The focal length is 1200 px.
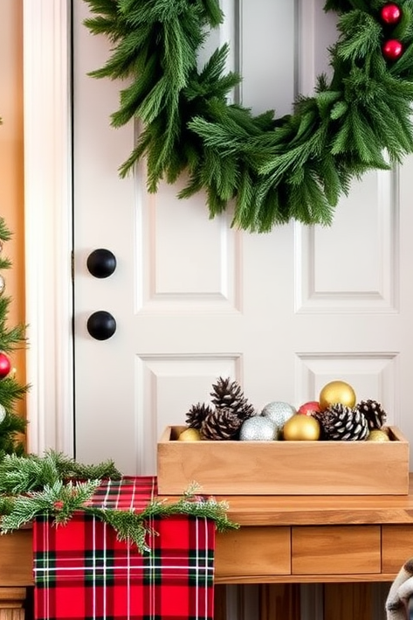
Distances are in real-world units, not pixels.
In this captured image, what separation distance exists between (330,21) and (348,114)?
0.29 m

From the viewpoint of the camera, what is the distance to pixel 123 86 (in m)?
2.96

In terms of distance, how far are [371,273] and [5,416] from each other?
0.96 m

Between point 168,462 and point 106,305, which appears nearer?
point 168,462

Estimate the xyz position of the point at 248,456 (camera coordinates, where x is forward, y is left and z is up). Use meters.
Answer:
(2.41, -0.08, -0.29)

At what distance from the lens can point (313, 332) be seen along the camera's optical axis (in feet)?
9.67

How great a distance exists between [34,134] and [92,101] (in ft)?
0.53

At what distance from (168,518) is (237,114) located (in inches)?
40.6

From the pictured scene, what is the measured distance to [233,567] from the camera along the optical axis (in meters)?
2.30

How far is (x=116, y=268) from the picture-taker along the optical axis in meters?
2.95

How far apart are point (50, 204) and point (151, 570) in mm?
1065

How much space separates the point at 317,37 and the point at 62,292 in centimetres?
87

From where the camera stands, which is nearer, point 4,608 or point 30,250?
point 4,608

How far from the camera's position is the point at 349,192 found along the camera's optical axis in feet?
9.68

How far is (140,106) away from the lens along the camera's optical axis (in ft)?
9.31

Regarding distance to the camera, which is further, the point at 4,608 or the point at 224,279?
the point at 224,279

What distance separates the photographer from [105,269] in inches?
115

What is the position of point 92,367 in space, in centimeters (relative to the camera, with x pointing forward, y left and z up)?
(294, 28, -14)

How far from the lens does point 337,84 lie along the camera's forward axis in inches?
111

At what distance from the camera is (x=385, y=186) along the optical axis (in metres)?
2.96

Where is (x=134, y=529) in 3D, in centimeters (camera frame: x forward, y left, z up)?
(220, 13, -40)
